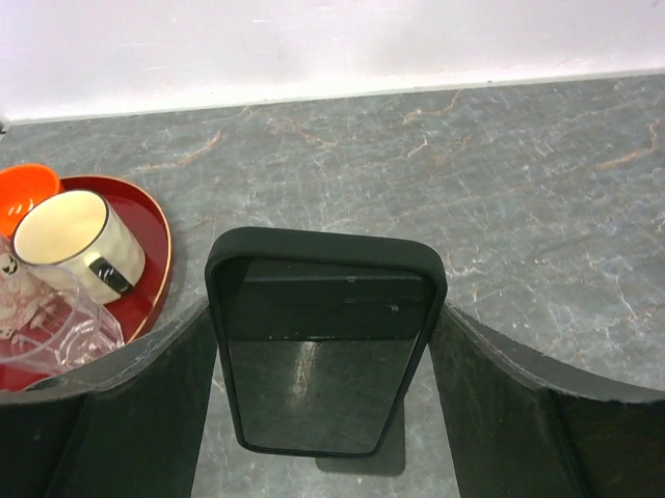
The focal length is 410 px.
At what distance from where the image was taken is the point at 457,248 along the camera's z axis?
42.2cm

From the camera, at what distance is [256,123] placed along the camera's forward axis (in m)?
0.57

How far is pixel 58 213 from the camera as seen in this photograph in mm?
380

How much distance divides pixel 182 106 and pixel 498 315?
0.52 metres

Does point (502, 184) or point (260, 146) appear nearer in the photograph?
point (502, 184)

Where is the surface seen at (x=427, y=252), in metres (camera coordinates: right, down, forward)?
(0.030, 0.001, 0.124)

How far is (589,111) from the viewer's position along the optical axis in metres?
0.52

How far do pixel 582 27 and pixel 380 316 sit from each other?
60.0cm

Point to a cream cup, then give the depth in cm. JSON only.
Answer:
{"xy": [78, 241], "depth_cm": 36.9}

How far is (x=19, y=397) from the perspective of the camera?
6.4 cm

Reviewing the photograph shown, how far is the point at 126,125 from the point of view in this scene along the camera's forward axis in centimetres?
59.4

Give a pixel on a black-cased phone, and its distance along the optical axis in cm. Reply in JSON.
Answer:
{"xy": [312, 384], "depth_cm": 16.9}

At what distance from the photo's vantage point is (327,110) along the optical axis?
1.865 feet

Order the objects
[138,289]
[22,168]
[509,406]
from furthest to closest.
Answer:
[22,168] > [138,289] > [509,406]

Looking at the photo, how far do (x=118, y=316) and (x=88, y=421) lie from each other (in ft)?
1.25

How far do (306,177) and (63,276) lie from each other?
0.27 m

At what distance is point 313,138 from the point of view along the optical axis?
1.766ft

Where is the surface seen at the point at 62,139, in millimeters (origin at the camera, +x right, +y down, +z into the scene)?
(-392, -162, 589)

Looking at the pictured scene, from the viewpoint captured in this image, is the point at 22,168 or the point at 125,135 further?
the point at 125,135
